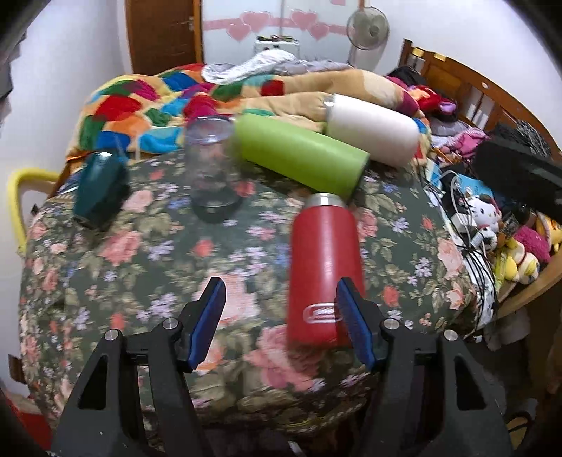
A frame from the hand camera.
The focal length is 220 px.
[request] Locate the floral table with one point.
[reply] (140, 266)
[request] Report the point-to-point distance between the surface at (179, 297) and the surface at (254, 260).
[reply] About 8.1 cm.
